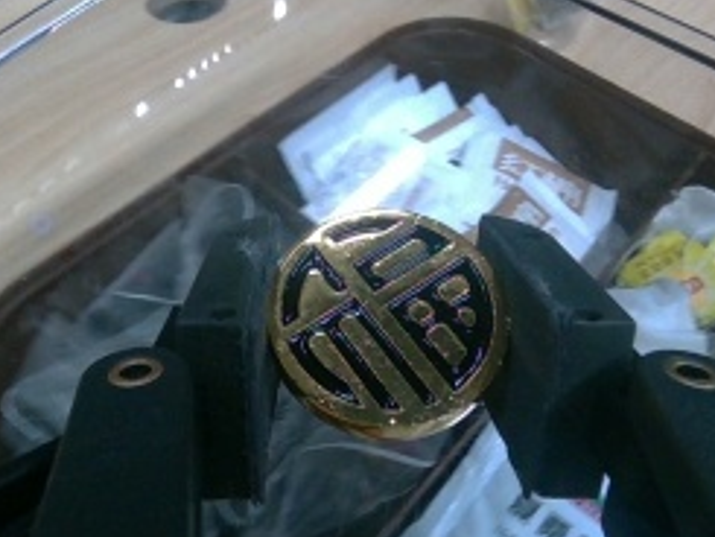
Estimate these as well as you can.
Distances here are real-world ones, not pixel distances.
Input: How far is the spot at (707, 109) away from the spot at (194, 150)?
Output: They're about 27.0 cm apart.
Input: What is the distance between the spot at (407, 36) and the spot at (547, 13), measured point to point?
Output: Approximately 12.5 cm.
Input: Does the spot at (220, 433) appear closer to the camera than the spot at (707, 109) in this picture? Return a boolean.
Output: True
